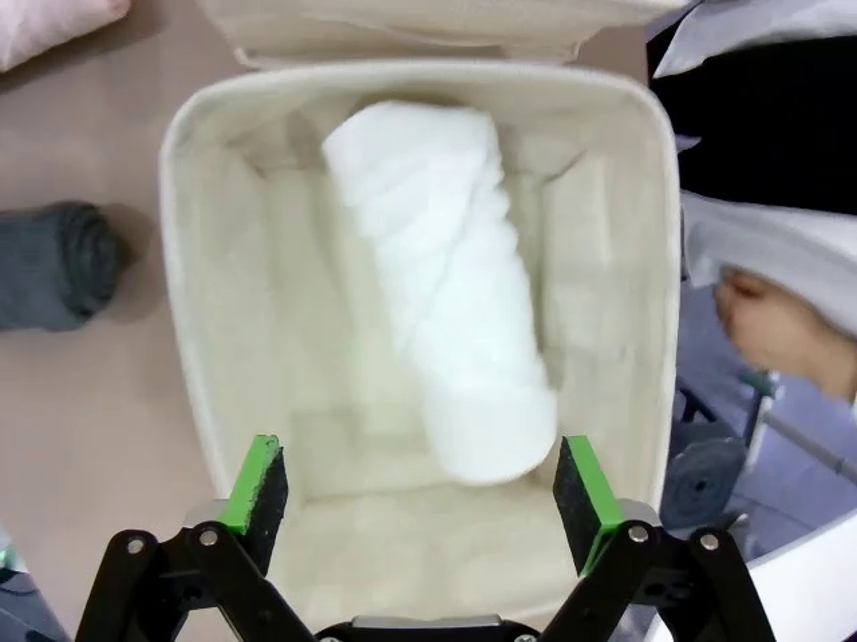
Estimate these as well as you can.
Query: the white towel seen at x=449, y=288 how wide
In millimeters, please.
Result: 75 millimeters
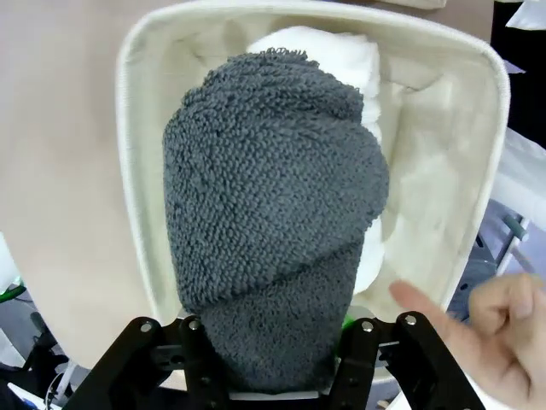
Query: the grey towel seen at x=272, y=213 how wide
In millimeters, please.
Result: 63 millimeters
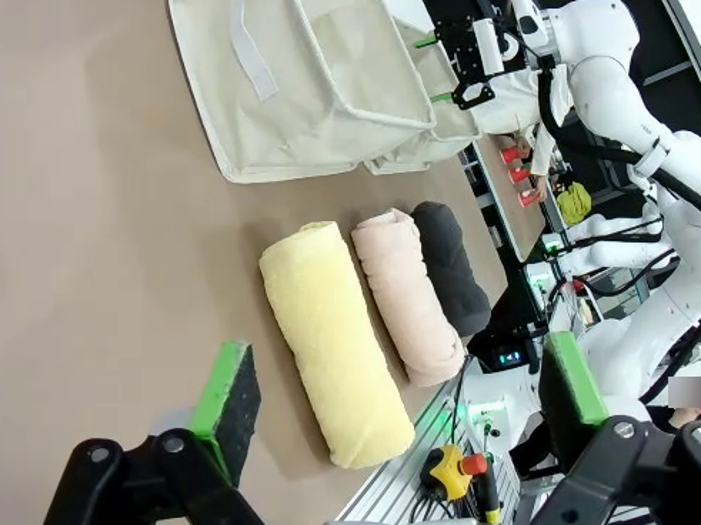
Query: the yellow towel seen at x=337, y=343 how wide
In millimeters, please.
Result: 73 millimeters
